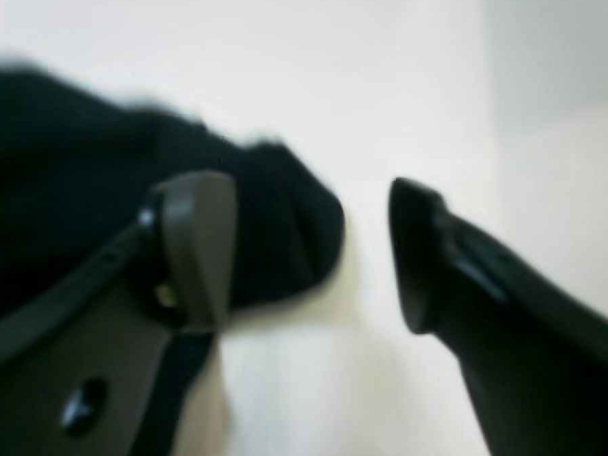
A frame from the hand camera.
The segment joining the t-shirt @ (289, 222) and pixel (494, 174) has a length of 13.3 cm.
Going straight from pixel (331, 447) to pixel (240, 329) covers 7.5 cm.
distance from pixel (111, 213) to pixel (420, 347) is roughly 17.6 cm
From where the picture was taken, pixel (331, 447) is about 18.6 cm away.
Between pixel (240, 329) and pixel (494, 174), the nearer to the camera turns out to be pixel (240, 329).
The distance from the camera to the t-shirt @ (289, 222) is 20.7 cm.
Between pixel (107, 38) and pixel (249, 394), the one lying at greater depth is pixel (107, 38).
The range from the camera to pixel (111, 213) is 18.7 cm.
